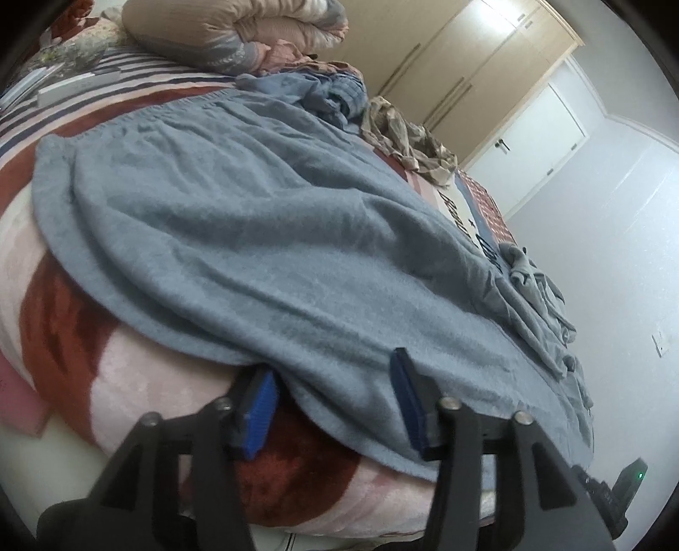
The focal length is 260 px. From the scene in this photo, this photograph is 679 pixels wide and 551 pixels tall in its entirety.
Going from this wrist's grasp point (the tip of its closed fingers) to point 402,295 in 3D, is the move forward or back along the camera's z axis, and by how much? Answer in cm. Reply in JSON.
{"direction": "forward", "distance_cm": 4.7}

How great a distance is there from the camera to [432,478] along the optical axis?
118mm

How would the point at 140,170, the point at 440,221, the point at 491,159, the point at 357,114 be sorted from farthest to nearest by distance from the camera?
the point at 491,159
the point at 357,114
the point at 440,221
the point at 140,170

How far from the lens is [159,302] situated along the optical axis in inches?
3.70

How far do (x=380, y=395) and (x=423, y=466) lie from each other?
5.6 centimetres

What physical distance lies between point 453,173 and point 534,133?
2.600m

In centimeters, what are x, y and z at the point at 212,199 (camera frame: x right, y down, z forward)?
(-7.0, -4.9, 12.7)

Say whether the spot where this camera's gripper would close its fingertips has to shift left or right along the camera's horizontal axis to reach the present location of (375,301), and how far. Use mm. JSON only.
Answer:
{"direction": "right", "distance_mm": 24}

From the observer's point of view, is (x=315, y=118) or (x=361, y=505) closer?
(x=361, y=505)

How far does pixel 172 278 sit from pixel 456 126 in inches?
87.70

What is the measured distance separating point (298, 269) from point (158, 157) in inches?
5.04

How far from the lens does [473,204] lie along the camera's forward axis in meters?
0.703

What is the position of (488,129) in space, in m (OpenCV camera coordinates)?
(1.211, -1.266, 1.561)

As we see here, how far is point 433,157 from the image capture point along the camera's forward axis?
54.4 cm

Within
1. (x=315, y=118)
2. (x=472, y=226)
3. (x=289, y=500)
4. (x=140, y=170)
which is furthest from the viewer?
(x=472, y=226)

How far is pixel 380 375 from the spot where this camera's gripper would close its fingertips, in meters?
0.026

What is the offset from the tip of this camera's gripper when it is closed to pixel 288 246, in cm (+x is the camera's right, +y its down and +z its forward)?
(-2.9, -5.8, 1.9)

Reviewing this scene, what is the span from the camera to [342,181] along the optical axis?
19.5 cm

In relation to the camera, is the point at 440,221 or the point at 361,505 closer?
the point at 361,505

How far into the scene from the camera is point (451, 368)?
0.163 meters

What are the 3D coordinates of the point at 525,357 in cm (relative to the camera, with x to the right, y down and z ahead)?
(23.0, 8.7, 25.1)

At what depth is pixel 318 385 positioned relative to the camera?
0.115 metres

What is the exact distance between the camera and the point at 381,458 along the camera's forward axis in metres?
0.112

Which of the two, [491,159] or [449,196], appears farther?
[491,159]

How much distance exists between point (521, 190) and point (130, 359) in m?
3.281

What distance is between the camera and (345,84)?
0.371 metres

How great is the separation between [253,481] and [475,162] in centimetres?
296.4
